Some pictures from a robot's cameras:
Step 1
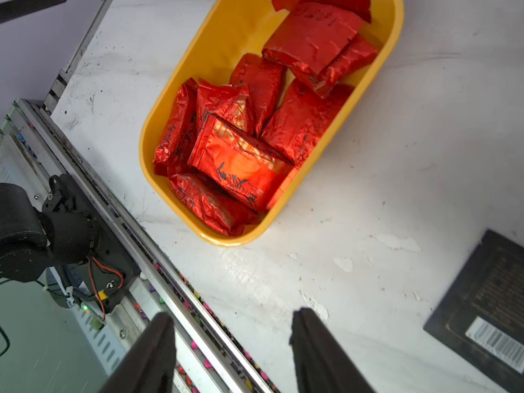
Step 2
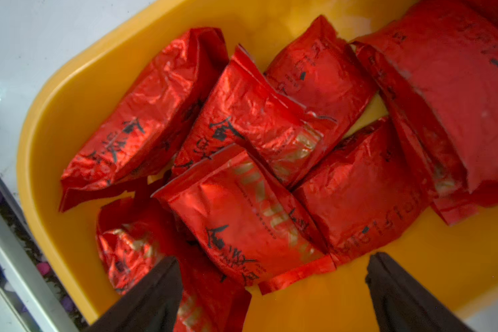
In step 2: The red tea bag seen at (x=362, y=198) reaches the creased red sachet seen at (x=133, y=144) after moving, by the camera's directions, 11 cm to the left, 3 cm up and 4 cm back.
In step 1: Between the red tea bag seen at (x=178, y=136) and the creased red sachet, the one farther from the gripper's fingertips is the red tea bag.
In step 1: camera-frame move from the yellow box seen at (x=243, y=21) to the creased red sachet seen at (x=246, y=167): 0 cm to the right, 15 cm down and 3 cm back
